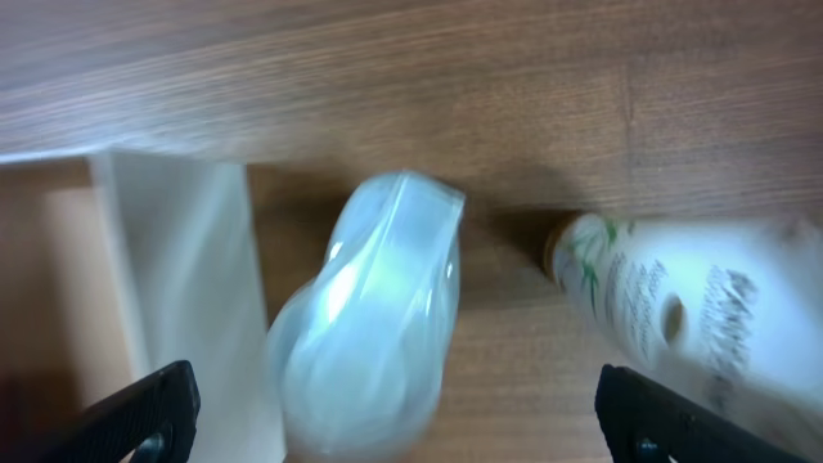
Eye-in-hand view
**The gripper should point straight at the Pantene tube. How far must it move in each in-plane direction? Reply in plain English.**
The offset is 7.3 centimeters to the right and 1.4 centimeters up.

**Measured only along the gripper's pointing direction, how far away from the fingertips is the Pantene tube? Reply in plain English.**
1.6 centimeters or so.

